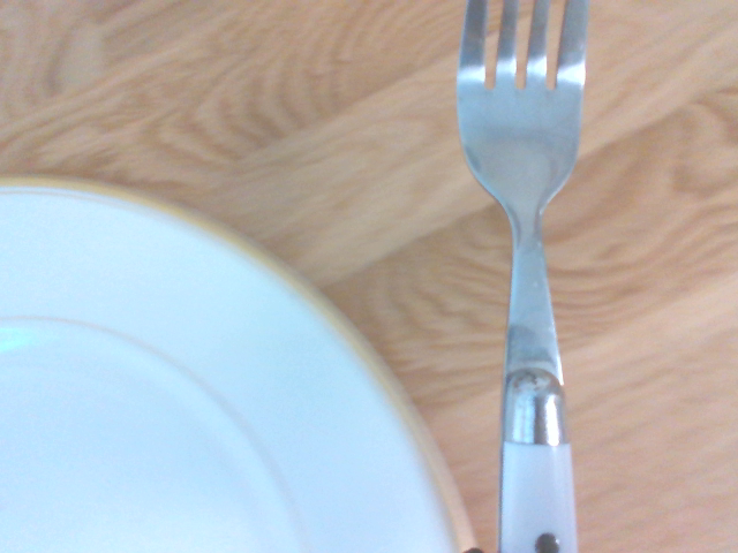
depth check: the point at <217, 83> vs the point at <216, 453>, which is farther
the point at <217, 83>
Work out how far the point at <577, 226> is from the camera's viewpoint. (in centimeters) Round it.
22 cm
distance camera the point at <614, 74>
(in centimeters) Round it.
23 cm
